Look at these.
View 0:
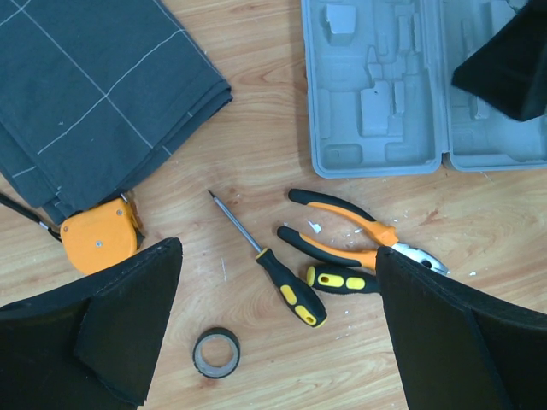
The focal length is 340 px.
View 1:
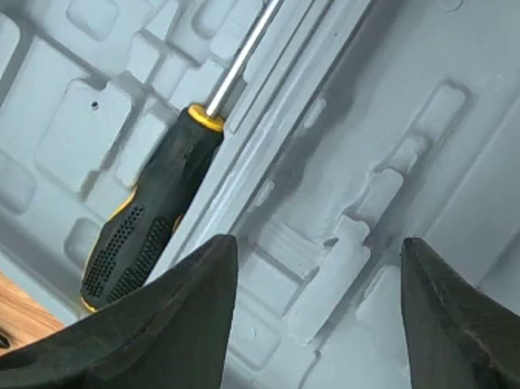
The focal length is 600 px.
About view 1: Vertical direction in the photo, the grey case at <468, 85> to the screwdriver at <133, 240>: down.
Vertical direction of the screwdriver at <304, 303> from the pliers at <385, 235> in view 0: down
